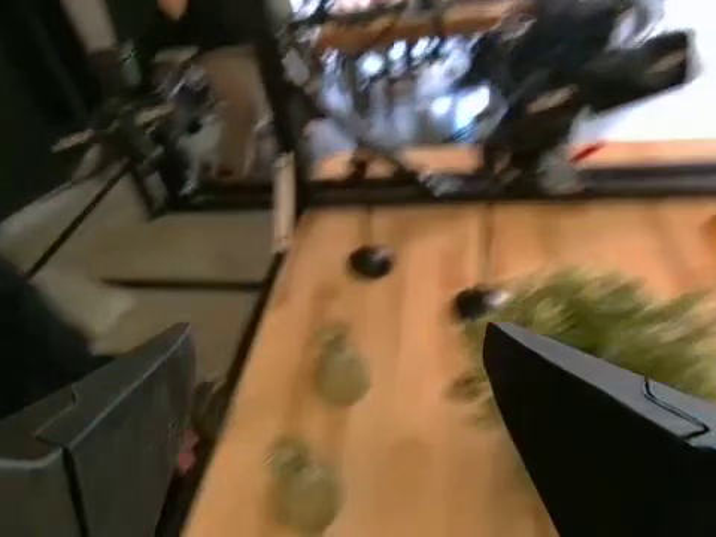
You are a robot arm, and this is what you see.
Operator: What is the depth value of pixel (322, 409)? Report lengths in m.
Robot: Estimated at 0.542 m.
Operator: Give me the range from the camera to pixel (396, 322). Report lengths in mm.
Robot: Close to 624 mm.
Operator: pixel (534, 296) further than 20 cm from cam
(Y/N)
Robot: Y
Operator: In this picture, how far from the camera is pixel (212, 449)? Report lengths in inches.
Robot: Close to 20.3 in.
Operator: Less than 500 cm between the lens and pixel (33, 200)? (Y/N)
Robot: Y
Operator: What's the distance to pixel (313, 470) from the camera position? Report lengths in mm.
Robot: The depth is 486 mm.
